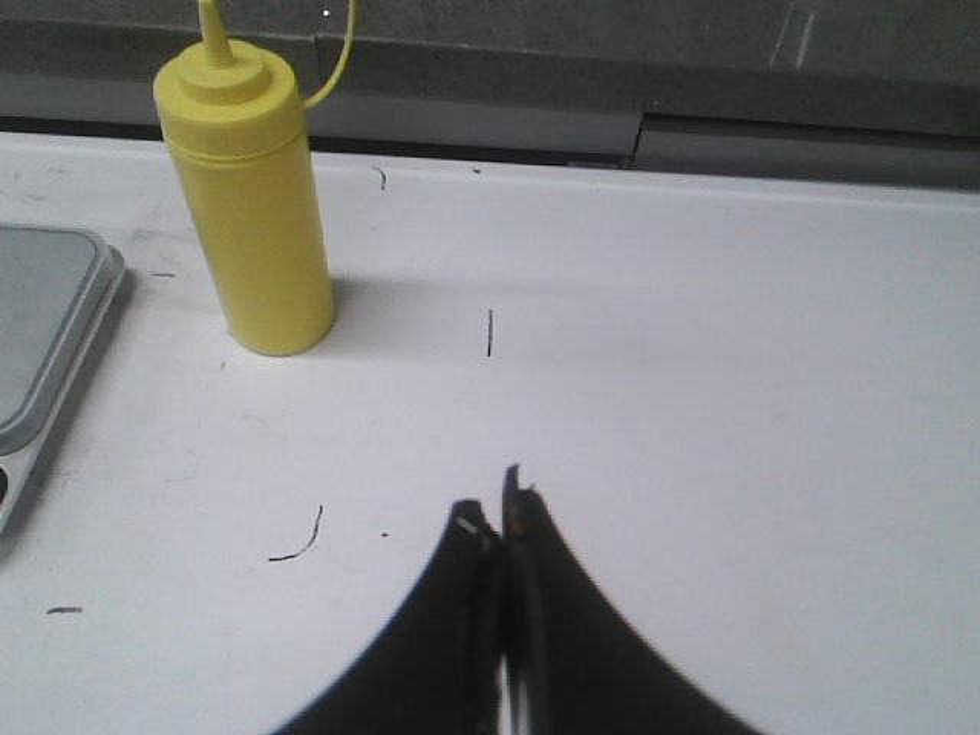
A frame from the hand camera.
Operator: i need the depth for the seasoning bottle
Round it.
Robot: approx. 35 cm
Operator: Does the end effector have to travel left to line up with the seasoning bottle? Reply YES or NO.
Robot: YES
